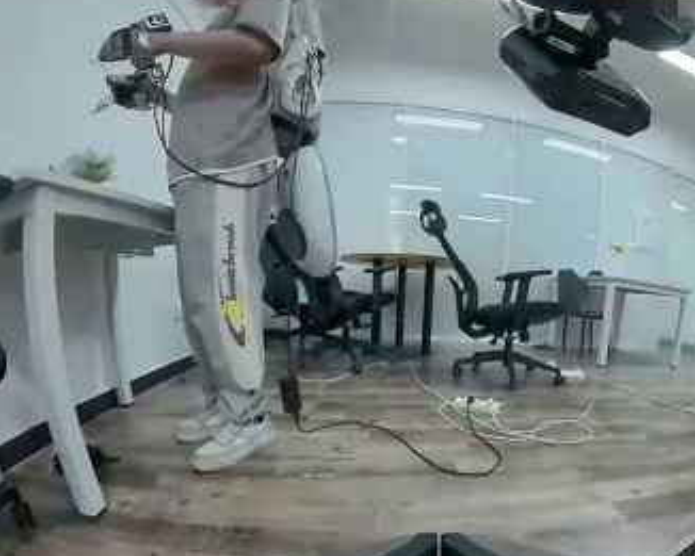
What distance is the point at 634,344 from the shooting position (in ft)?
8.926

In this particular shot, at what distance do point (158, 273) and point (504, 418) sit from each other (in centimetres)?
192.4

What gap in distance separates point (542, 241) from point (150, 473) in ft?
11.311

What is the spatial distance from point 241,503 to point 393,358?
5.248 feet

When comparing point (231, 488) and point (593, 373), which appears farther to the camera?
point (593, 373)

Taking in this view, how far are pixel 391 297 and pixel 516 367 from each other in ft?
3.232

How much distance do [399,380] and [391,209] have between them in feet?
6.203

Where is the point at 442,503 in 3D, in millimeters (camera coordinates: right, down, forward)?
(198, 506, 585)

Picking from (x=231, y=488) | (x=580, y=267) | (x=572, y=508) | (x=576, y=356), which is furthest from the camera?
(x=580, y=267)

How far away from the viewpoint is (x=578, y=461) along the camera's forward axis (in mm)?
684

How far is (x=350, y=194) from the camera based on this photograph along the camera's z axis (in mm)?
3166

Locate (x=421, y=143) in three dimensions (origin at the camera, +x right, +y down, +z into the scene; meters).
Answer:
(0.648, -1.313, 3.118)

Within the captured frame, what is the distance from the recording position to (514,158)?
3018 mm

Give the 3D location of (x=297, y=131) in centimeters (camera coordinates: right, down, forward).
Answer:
(-16.2, -45.3, 103.6)

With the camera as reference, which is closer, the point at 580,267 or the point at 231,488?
the point at 231,488

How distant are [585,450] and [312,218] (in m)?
1.164

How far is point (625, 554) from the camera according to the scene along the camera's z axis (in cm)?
30.9

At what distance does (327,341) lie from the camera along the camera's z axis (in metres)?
2.331

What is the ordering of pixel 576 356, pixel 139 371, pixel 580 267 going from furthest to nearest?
pixel 580 267 → pixel 576 356 → pixel 139 371

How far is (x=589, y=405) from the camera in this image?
113.8 centimetres

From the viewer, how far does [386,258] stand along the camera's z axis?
223.2 cm

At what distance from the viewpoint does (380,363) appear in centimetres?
205.2
